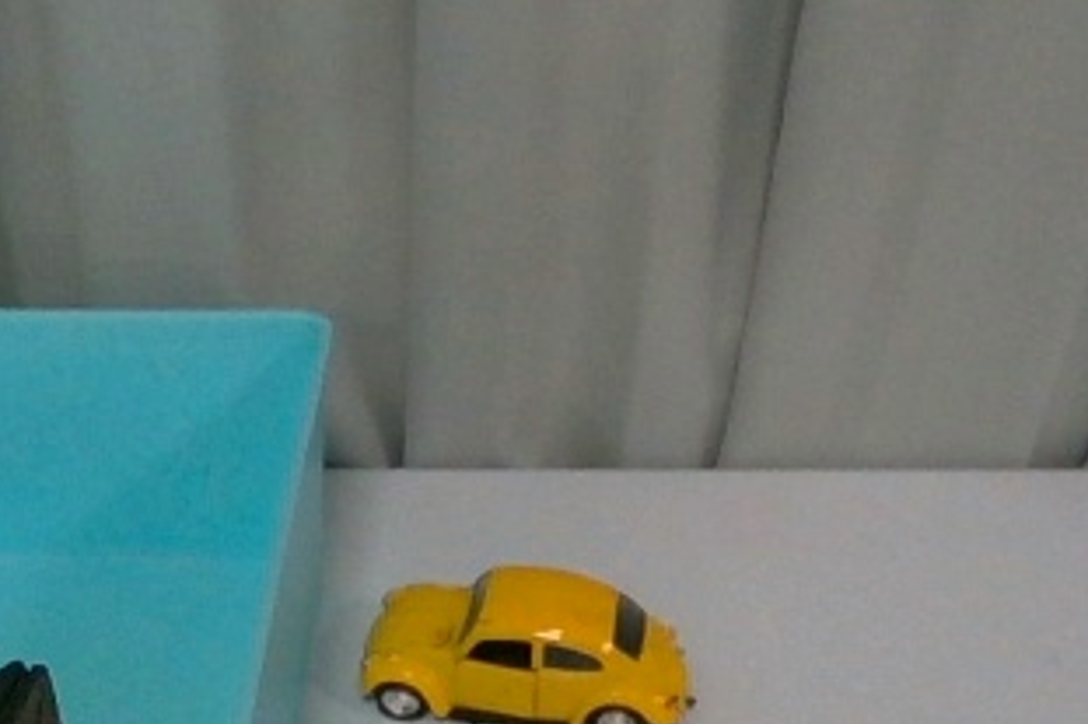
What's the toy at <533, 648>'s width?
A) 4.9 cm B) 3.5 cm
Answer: A
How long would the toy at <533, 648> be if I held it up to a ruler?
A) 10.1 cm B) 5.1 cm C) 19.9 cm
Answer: A
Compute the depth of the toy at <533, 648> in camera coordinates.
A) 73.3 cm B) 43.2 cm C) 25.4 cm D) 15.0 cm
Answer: B
